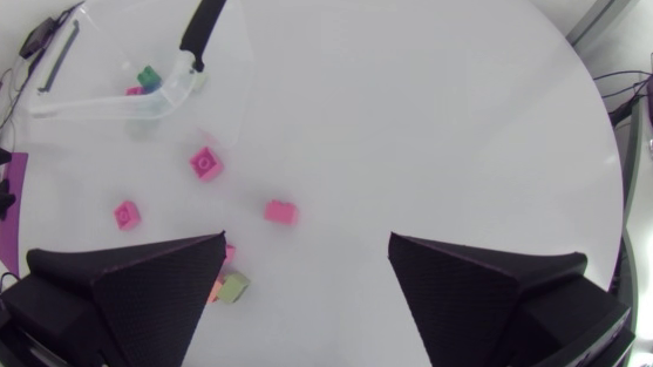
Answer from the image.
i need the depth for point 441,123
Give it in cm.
I'd estimate 32 centimeters.
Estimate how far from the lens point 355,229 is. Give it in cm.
Its depth is about 30 centimeters.
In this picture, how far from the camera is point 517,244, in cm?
Depth: 29 centimeters.
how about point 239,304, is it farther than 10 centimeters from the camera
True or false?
True
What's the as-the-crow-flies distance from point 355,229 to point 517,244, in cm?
It's about 23 centimeters.
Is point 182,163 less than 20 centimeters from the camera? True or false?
False
